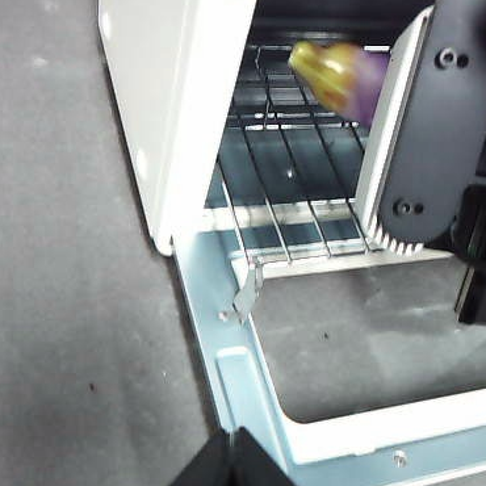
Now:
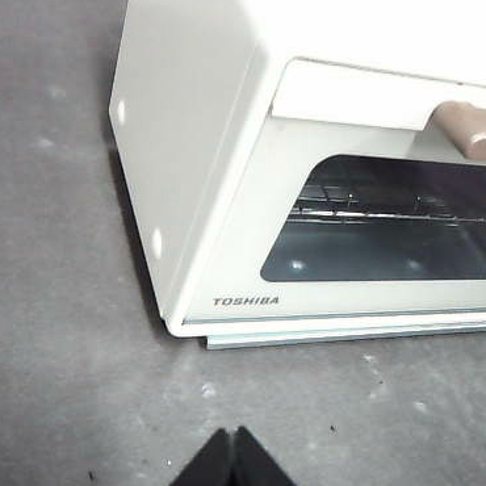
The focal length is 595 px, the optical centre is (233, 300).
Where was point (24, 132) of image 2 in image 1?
[17, 51]
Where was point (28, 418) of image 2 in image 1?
[32, 336]
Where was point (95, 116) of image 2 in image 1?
[88, 28]
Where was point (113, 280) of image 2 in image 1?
[110, 201]
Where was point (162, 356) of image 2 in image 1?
[157, 274]
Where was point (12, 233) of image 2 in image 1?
[10, 158]
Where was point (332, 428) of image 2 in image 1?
[326, 336]
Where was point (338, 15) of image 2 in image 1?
out of view
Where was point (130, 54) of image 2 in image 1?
out of view
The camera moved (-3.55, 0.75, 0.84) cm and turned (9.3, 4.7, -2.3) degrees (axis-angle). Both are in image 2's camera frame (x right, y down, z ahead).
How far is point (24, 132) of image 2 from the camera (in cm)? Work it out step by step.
In image 1: (17, 51)
Lens distortion: small
Without the rotation = (17, 51) rotated by (-9.3, -4.7, 2.3) degrees = (-18, 143)
Shift in x = -18 - 24 = -42 px
Pixels from centre = -18 - 233 = -251 px
Depth = (focal length * move right - pixels from centre * move ahead) / shift = (595 * (-3.55) - (-251) * 0.84) / (-42) = (-2112.25 - (-210.84)) / (-42) = -1901.41 / (-42) = 45.3 cm
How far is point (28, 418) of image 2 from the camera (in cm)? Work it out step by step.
In image 1: (32, 336)
Lens distortion: small
Without the rotation = (32, 336) rotated by (-9.3, -4.7, 2.3) degrees = (-33, 428)
Shift in x = -33 - 28 = -61 px
Pixels from centre = -33 - 233 = -266 px
Depth = (focal length * move right - pixels from centre * move ahead) / shift = (595 * (-3.55) - (-266) * 0.84) / (-61) = (-2112.25 - (-223.44)) / (-61) = -1888.81 / (-61) = 31.0 cm
